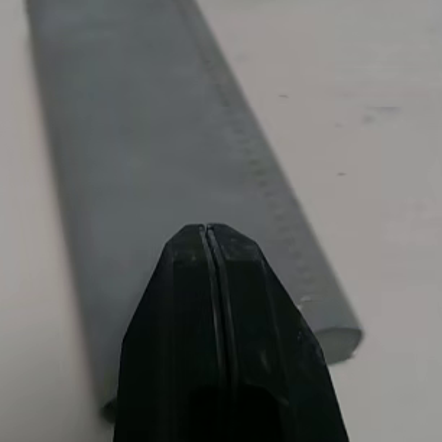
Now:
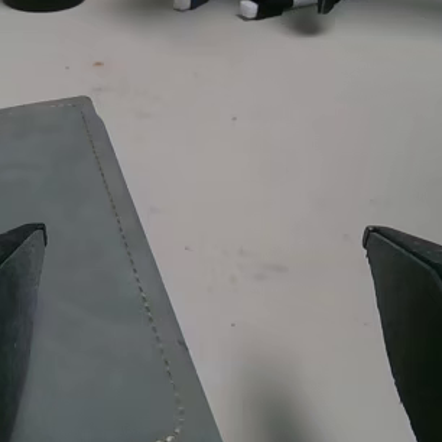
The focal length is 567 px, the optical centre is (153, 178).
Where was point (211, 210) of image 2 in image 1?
[308, 53]
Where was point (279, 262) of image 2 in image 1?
[391, 105]
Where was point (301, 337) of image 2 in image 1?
[422, 186]
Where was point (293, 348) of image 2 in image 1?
[414, 199]
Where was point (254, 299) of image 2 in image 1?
[366, 149]
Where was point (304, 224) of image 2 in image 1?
[416, 60]
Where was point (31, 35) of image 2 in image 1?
out of view
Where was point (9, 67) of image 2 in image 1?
out of view
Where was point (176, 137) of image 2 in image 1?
out of view
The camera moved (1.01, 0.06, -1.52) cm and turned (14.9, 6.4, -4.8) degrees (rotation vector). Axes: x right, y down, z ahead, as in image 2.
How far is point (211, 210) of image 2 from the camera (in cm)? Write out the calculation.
Same point in image 1: (308, 53)
Lens distortion: small
Corrected for the turn = (308, 53) rotated by (-14.9, -6.4, 4.8) degrees = (242, 214)
Shift in x = 242 − 211 = 31 px
Pixels from centre = 242 − 153 = 89 px
Depth = (focal length × move right − pixels from centre × move ahead) ÷ shift = (567 × 1.01 − 89 × (-1.52)) ÷ 31 = (572.67 − (-135.28)) ÷ 31 = 707.95 ÷ 31 = 22.8 cm
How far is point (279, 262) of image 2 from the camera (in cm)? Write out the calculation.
Same point in image 1: (391, 105)
Lens distortion: small
Corrected for the turn = (391, 105) rotated by (-14.9, -6.4, 4.8) degrees = (319, 270)
Shift in x = 319 − 279 = 40 px
Pixels from centre = 319 − 153 = 166 px
Depth = (focal length × move right − pixels from centre × move ahead) ÷ shift = (567 × 1.01 − 166 × (-1.52)) ÷ 40 = (572.67 − (-252.32)) ÷ 40 = 824.99 ÷ 40 = 20.6 cm
